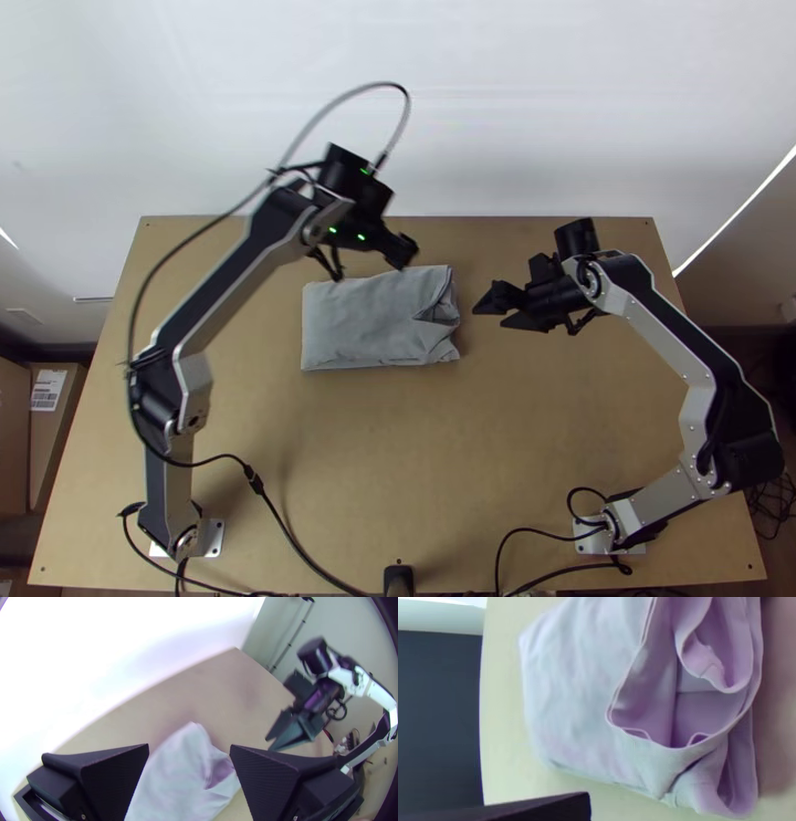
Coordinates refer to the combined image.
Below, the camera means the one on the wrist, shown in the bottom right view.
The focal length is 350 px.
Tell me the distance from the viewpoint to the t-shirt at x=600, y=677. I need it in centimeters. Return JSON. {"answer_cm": 29}
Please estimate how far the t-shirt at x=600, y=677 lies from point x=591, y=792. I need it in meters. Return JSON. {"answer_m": 0.15}
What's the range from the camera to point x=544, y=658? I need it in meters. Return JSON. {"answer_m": 0.36}
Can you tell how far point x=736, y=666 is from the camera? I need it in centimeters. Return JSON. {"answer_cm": 19}
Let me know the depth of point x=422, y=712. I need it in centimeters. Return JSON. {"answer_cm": 163}
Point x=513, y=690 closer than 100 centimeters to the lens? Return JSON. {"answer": true}
